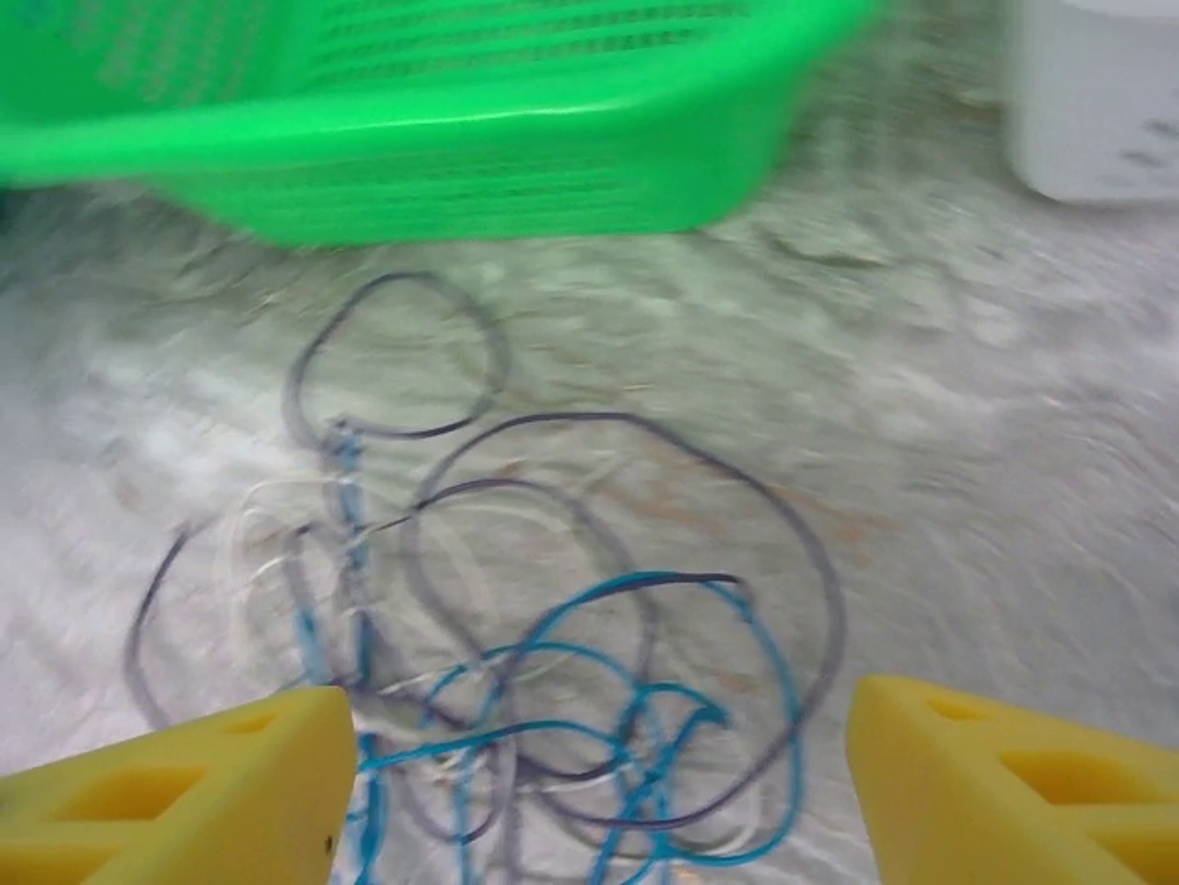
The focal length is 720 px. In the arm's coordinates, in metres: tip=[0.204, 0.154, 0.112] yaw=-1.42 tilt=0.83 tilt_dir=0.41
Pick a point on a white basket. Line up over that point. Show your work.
White basket: at (1091, 63)
Where the gripper would land: (705, 710)
Gap right in the image ≈ 0.086 m
Gap up in the image ≈ 0.106 m
Image right, in the arm's axes = (cos(yaw), sin(yaw)) = (cos(-1.42), sin(-1.42)) = (0.150, -0.989)
Image up, in the arm's axes = (-sin(yaw), cos(yaw)) = (0.989, 0.150)
Move = gap right × image right + gap up × image up = 0.086 × (0.150, -0.989) + 0.106 × (0.989, 0.150) = (0.118, -0.069) m
Target = tip + move = (0.204, 0.154) + (0.118, -0.069) = (0.322, 0.085) m
Length of the move = √(0.118² + (-0.069)²) = 0.137 m
Lined up already (within 0.02 m)? 0.137 ≥ 0.02, so no
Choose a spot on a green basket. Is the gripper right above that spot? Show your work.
Green basket: at (304, 120)
Where the gripper would land: (705, 710)
Gap right in the image ≈ -0.060 m
Gap up in the image ≈ 0.113 m
Image right, in the arm's axes = (cos(yaw), sin(yaw)) = (cos(-1.42), sin(-1.42)) = (0.150, -0.989)
Image up, in the arm's axes = (-sin(yaw), cos(yaw)) = (0.989, 0.150)
Move = gap right × image right + gap up × image up = -0.060 × (0.150, -0.989) + 0.113 × (0.989, 0.150) = (0.103, 0.076) m
Target = tip + move = (0.204, 0.154) + (0.103, 0.076) = (0.307, 0.230) m
Length of the move = √(0.103² + 0.076²) = 0.128 m
Lined up (within 0.02 m)? 0.128 ≥ 0.02, so no
